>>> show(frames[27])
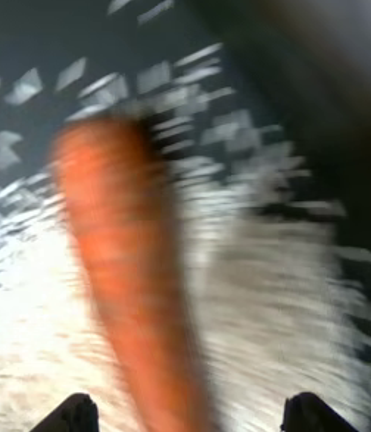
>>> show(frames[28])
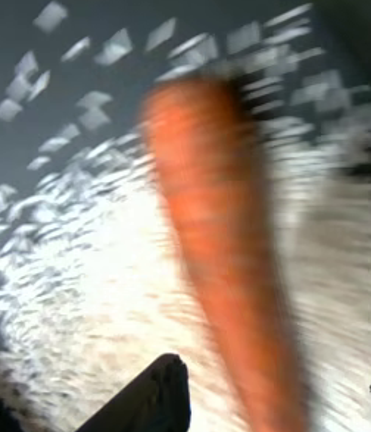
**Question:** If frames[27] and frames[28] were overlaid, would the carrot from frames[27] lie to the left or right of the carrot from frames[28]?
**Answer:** left

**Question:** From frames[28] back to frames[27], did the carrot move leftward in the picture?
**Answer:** yes

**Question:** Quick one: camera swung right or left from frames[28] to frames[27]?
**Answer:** right

